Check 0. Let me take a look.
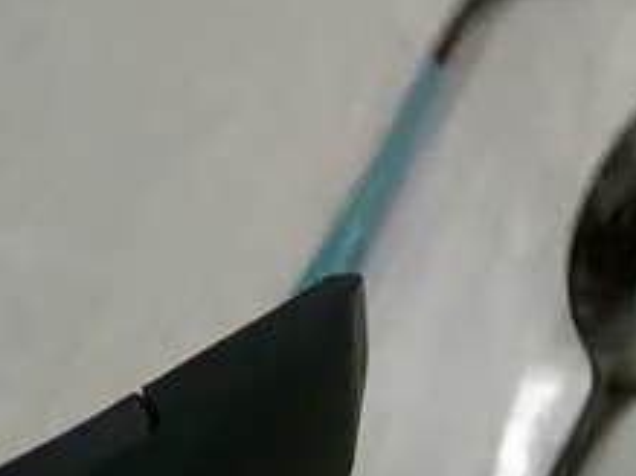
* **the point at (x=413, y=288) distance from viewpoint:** 19.5 cm.
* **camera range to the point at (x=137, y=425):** 7.5 cm.
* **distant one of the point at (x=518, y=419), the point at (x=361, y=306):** The point at (x=518, y=419).
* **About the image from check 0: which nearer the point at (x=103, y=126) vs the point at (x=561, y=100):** The point at (x=561, y=100).
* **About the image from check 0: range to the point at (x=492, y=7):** 20.8 cm.
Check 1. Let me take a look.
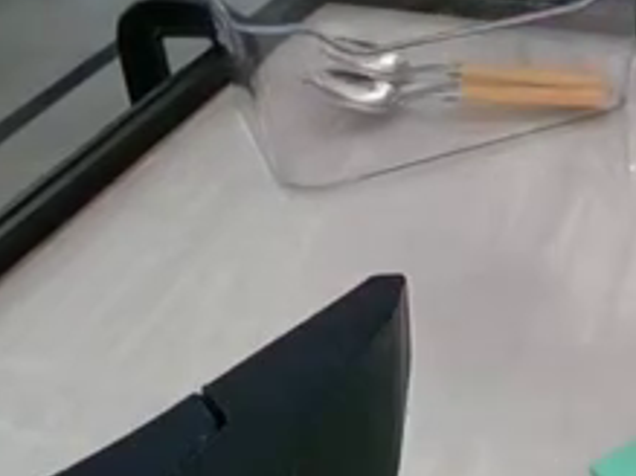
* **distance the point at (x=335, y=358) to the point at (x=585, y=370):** 34.0 cm.
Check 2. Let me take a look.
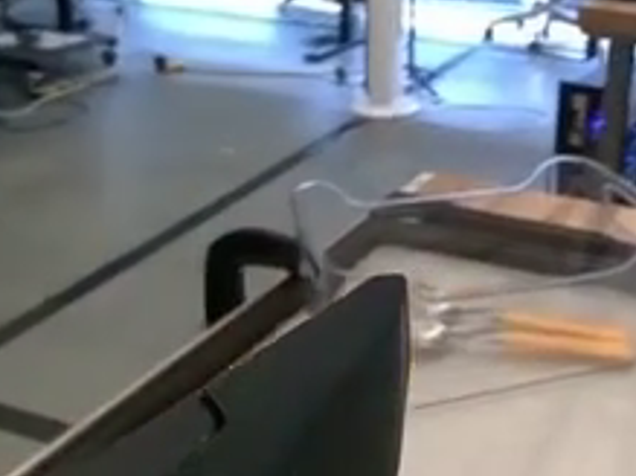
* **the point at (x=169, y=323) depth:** 241.8 cm.
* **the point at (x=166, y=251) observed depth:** 279.0 cm.
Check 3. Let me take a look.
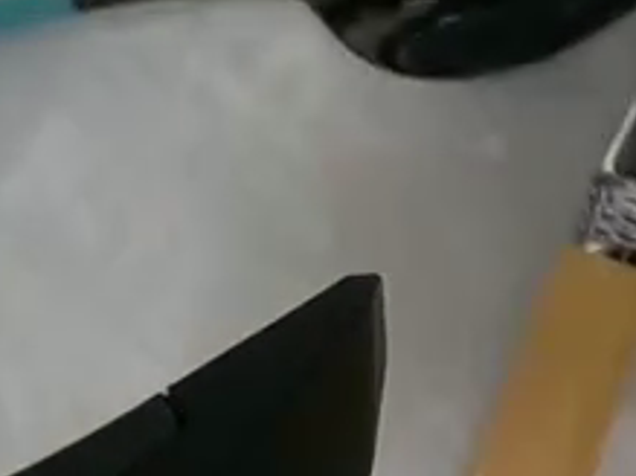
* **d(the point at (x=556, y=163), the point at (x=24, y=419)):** 8.9 cm.
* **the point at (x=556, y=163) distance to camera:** 12.0 cm.
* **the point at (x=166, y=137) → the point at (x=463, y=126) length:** 4.3 cm.
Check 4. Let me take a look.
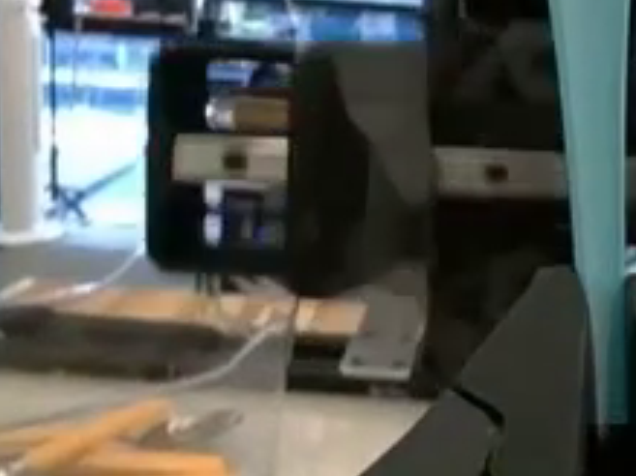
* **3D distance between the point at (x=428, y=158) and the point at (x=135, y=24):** 399.5 cm.
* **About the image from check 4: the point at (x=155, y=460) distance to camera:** 57.1 cm.
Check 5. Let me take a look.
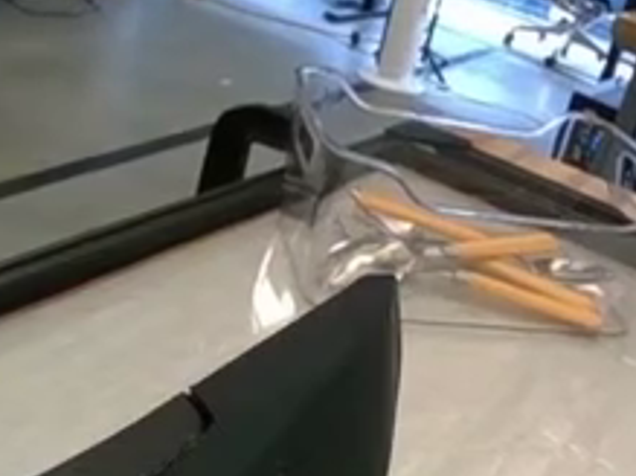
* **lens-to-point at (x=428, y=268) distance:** 63.0 cm.
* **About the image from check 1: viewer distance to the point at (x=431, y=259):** 47.5 cm.
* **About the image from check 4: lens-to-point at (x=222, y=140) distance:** 22.8 cm.
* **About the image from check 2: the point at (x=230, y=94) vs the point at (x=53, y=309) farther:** The point at (x=230, y=94).
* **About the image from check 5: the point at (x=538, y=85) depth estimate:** 393.4 cm.
